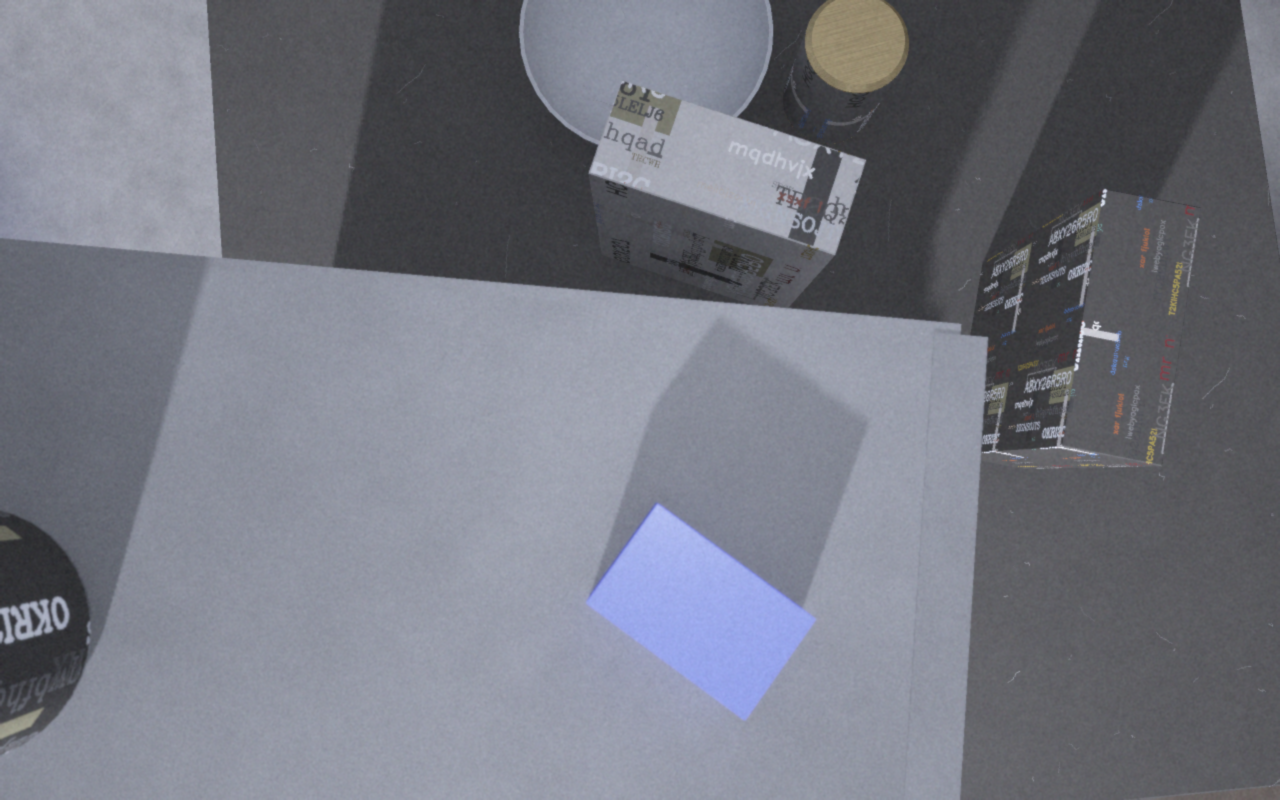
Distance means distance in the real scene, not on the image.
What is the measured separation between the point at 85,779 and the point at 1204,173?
0.85m

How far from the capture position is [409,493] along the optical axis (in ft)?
0.93

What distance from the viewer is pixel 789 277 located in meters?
0.63

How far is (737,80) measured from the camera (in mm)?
738

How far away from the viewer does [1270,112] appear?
1596 mm

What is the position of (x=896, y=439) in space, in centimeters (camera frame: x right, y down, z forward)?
(7.8, 1.2, 28.4)

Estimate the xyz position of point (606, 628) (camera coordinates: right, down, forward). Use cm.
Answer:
(-1.0, 6.9, 27.9)

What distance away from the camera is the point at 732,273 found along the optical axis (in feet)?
2.21

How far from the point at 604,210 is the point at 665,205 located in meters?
0.07

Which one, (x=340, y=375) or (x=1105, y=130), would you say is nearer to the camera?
(x=340, y=375)

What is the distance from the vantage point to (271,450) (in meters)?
0.28

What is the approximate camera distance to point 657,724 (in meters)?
0.28

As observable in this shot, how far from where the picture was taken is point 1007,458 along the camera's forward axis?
682 millimetres

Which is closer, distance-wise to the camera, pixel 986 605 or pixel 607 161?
pixel 607 161

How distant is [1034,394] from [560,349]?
421 mm

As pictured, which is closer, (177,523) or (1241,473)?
(177,523)

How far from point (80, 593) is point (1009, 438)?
0.55 meters
